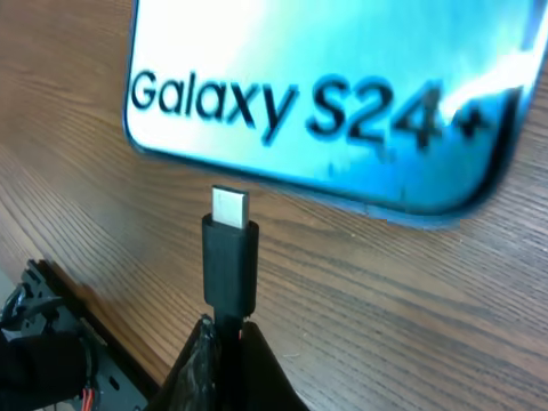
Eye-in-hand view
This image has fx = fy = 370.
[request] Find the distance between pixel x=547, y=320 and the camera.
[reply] about 227 mm
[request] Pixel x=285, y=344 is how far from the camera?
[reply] about 290 mm
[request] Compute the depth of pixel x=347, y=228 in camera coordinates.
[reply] about 283 mm
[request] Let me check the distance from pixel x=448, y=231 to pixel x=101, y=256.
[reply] about 341 mm
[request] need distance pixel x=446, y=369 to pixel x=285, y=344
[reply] about 110 mm
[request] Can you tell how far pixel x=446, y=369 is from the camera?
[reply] about 243 mm
